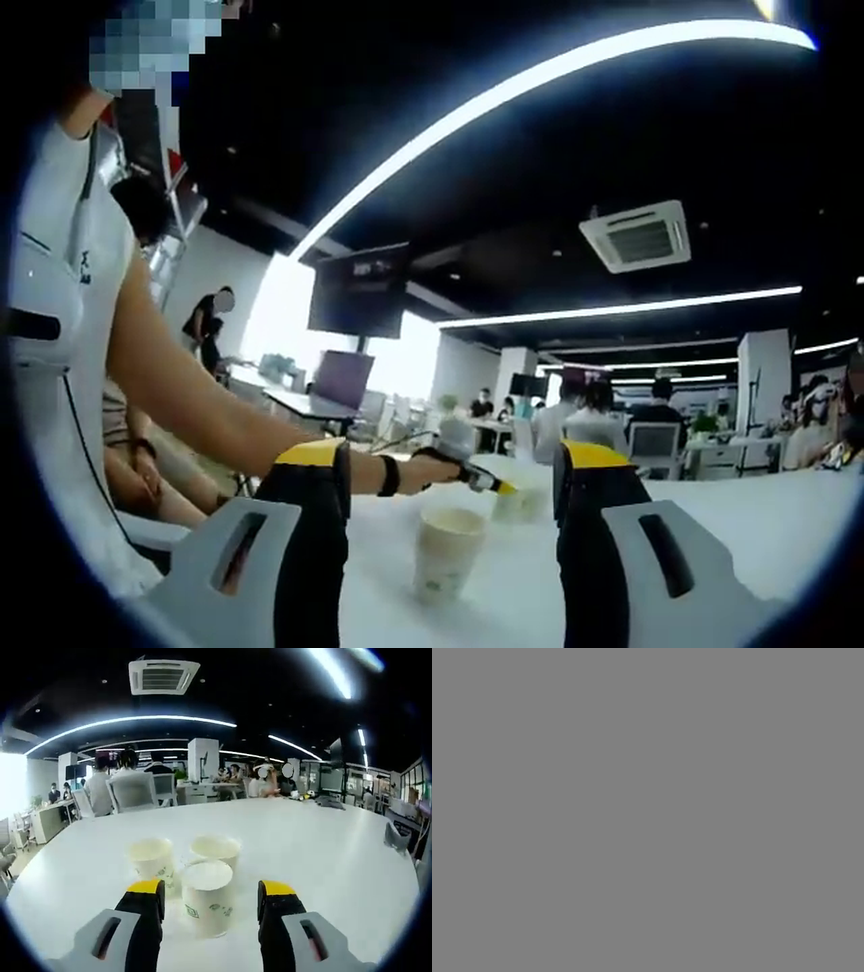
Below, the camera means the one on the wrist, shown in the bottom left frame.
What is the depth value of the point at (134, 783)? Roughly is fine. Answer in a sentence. It's roughly 1098 mm from the lens.
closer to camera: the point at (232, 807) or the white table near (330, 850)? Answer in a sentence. The white table near (330, 850) is in front.
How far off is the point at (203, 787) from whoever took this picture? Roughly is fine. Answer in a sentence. Its depth is about 2627 mm.
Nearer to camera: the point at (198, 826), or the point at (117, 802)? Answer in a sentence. The point at (198, 826) sits closer.
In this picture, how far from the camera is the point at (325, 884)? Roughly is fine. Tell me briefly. Roughly 190 mm.
